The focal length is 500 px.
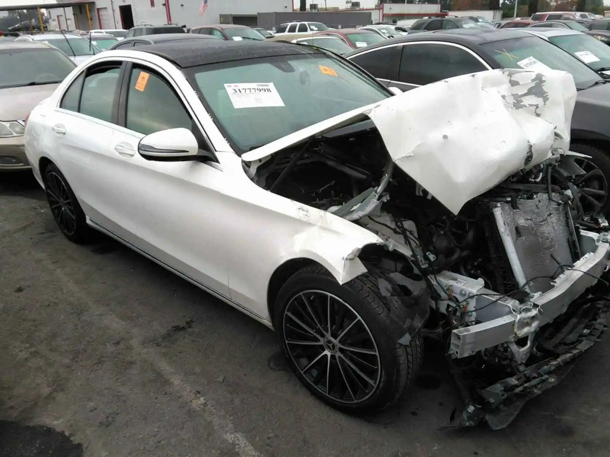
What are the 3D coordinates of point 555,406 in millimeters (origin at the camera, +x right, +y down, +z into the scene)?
(1316, 933, 2574)

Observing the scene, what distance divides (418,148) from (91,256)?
3.45 meters

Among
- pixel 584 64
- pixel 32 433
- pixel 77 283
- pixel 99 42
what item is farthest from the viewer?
pixel 99 42

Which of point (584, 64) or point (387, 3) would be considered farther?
point (387, 3)

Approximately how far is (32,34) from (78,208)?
14.3 meters

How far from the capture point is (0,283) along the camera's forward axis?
4.17 meters

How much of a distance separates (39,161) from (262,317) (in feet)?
9.78

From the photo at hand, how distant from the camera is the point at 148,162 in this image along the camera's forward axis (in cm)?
328

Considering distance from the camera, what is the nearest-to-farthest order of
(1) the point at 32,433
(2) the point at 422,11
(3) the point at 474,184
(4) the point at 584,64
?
(3) the point at 474,184 → (1) the point at 32,433 → (4) the point at 584,64 → (2) the point at 422,11

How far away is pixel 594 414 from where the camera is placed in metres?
2.51

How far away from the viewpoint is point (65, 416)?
2.71 m

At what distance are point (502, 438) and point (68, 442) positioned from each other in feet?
7.09

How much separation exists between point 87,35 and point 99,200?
16.1 m

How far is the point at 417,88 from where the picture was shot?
92.9 inches

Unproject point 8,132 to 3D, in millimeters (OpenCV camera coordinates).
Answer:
(-3458, -1117, 5993)

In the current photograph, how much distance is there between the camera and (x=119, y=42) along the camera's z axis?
1263cm

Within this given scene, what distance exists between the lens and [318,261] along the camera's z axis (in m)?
2.37

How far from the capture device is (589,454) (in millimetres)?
2290

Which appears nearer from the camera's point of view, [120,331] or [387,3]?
[120,331]

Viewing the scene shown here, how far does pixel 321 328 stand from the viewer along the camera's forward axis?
2524 mm

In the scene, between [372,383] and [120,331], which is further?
[120,331]

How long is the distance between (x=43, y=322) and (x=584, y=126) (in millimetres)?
4699

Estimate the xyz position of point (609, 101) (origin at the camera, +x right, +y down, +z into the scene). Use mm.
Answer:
(2789, -1163, 4521)
